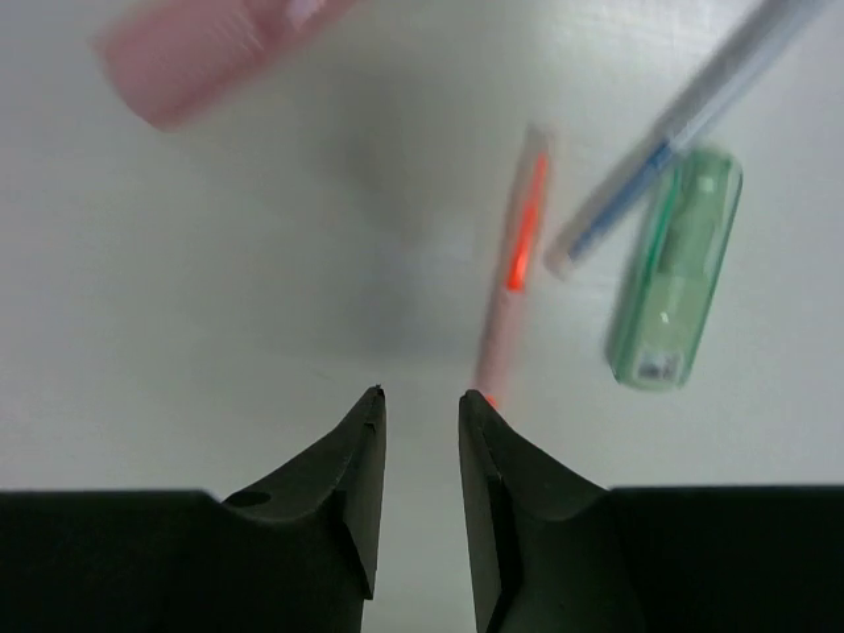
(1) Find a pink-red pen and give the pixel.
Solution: x=514, y=264
